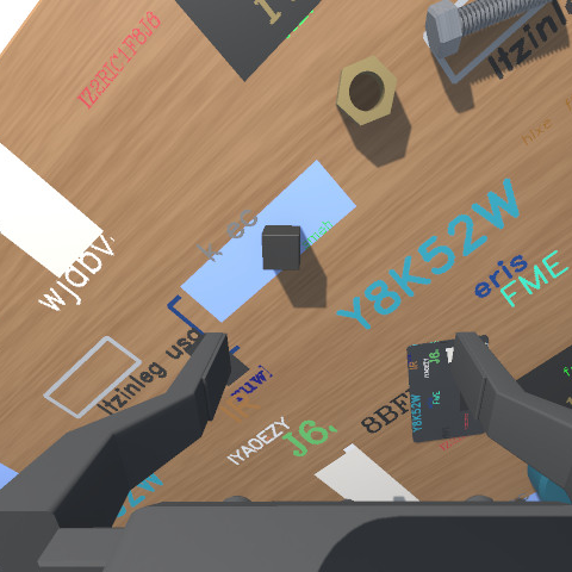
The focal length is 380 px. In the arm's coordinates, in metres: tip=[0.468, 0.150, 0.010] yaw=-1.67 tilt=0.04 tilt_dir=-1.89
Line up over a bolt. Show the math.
Bolt: at (467, 19)
Where the gripper would land: (327, 246)
Offset right in the picture ≈ 0.061 m
Offset up in the picture ≈ 0.108 m
Picture right, in the arm's axes = (cos(yaw), sin(yaw)) = (cos(-1.67), sin(-1.67)) = (-0.099, -0.995)
Picture up, in the arm's axes = (-sin(yaw), cos(yaw)) = (0.995, -0.099)
Move = offset right × picture right + offset up × picture up = 0.061 × (-0.099, -0.995) + 0.108 × (0.995, -0.099) = (0.101, -0.071) m
New position = tip + move = (0.468, 0.150) + (0.101, -0.071) = (0.569, 0.079) m
Distance to move = √(0.101² + (-0.071)²) = 0.123 m
Lined up before moving (within 0.02 m)? 0.123 ≥ 0.02, so no
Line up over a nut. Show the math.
Nut: at (384, 86)
Where the gripper would land: (327, 246)
Offset right in the picture ≈ 0.026 m
Offset up in the picture ≈ 0.081 m
Picture right, in the arm's axes = (cos(yaw), sin(yaw)) = (cos(-1.67), sin(-1.67)) = (-0.099, -0.995)
Picture up, in the arm's axes = (-sin(yaw), cos(yaw)) = (0.995, -0.099)
Move = offset right × picture right + offset up × picture up = 0.026 × (-0.099, -0.995) + 0.081 × (0.995, -0.099) = (0.078, -0.034) m
New position = tip + move = (0.468, 0.150) + (0.078, -0.034) = (0.546, 0.116) m
Distance to move = √(0.078² + (-0.034)²) = 0.085 m
Lined up before moving (within 0.02 m)? 0.085 ≥ 0.02, so no
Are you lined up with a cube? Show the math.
Cube: at (281, 247)
Where the gripper would land: (327, 246)
Offset right in the picture ≈ -0.025 m
Offset up in the picture ≈ 0.007 m
Picture right, in the arm's axes = (cos(yaw), sin(yaw)) = (cos(-1.67), sin(-1.67)) = (-0.099, -0.995)
Picture up, in the arm's axes = (-sin(yaw), cos(yaw)) = (0.995, -0.099)
Move = offset right × picture right + offset up × picture up = -0.025 × (-0.099, -0.995) + 0.007 × (0.995, -0.099) = (0.009, 0.024) m
New position = tip + move = (0.468, 0.150) + (0.009, 0.024) = (0.477, 0.174) m
Distance to move = √(0.009² + 0.024²) = 0.026 m
Lined up (within 0.02 m)? 0.026 ≥ 0.02, so no
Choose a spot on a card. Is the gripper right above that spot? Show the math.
Card: at (437, 393)
Where the gripper would land: (327, 246)
Offset right in the picture ≈ 0.077 m
Offset up in the picture ≈ -0.109 m
Picture right, in the arm's axes = (cos(yaw), sin(yaw)) = (cos(-1.67), sin(-1.67)) = (-0.099, -0.995)
Picture up, in the arm's axes = (-sin(yaw), cos(yaw)) = (0.995, -0.099)
Move = offset right × picture right + offset up × picture up = 0.077 × (-0.099, -0.995) + (-0.109) × (0.995, -0.099) = (-0.116, -0.066) m
New position = tip + move = (0.468, 0.150) + (-0.116, -0.066) = (0.352, 0.084) m
Distance to move = √((-0.116)² + (-0.066)²) = 0.133 m
Lined up (within 0.02 m)? 0.133 ≥ 0.02, so no
